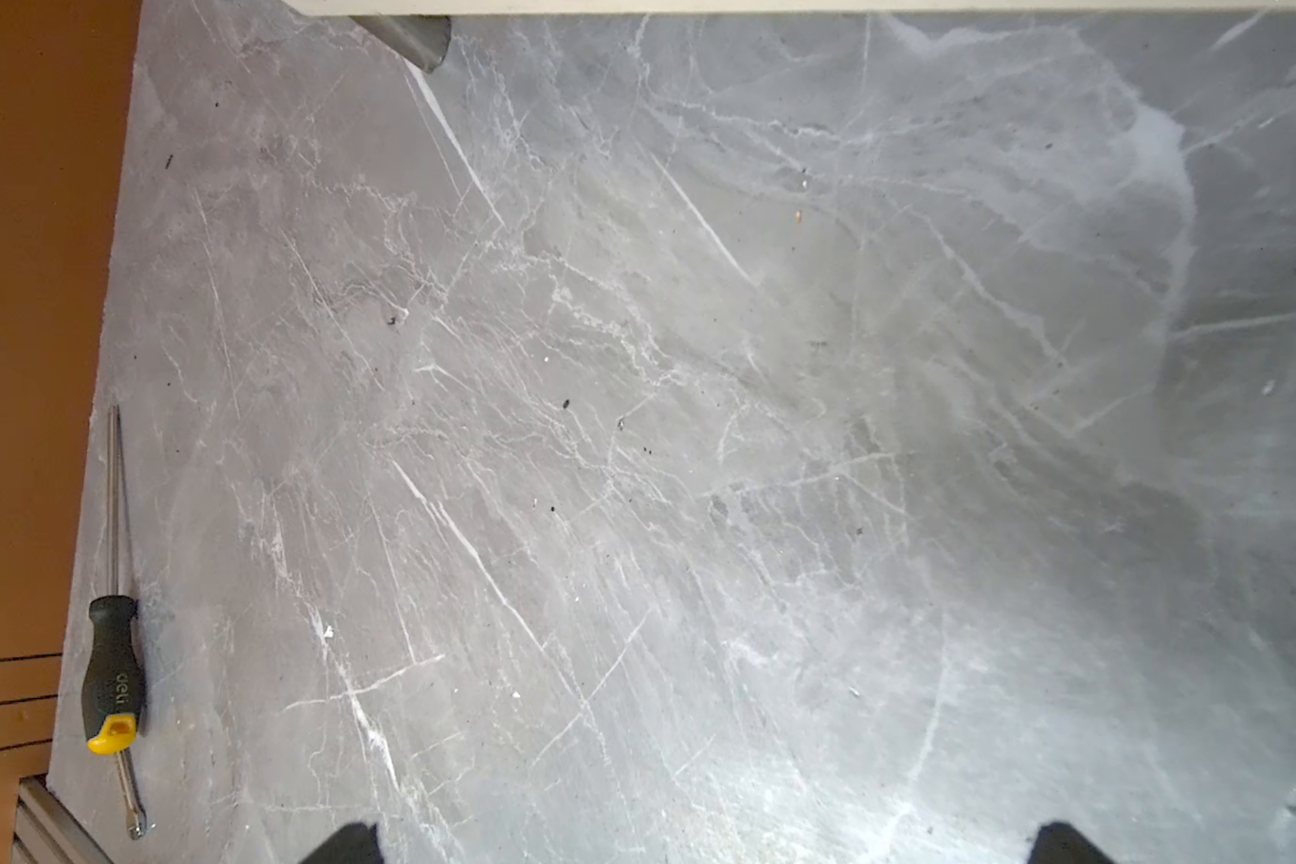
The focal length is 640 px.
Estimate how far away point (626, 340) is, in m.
0.230
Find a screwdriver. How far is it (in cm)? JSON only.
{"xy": [112, 678], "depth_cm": 42.0}
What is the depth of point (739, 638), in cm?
19.8
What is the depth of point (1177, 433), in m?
0.143
